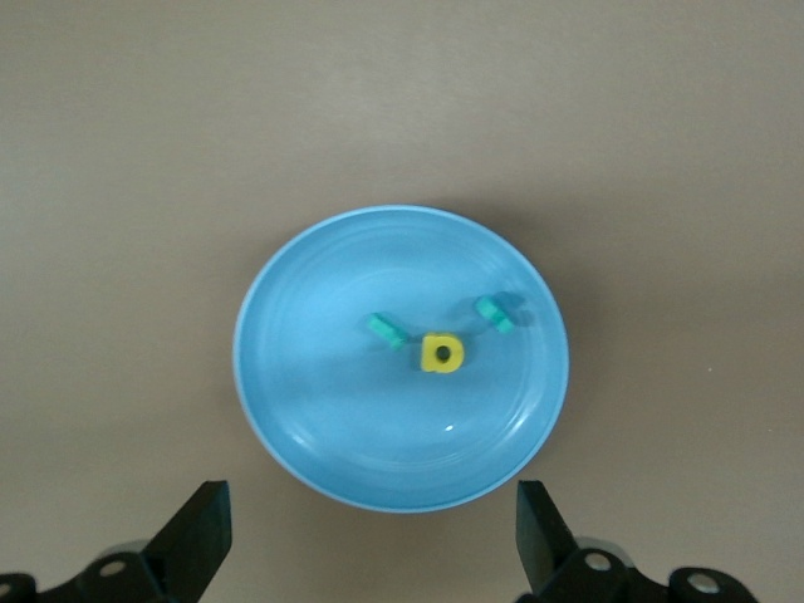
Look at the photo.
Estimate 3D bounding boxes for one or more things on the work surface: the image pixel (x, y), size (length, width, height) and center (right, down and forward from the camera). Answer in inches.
- blue plate: [329, 378], [7.6, 7.5, 0.9], [0.0, 1.6, 11.8] in

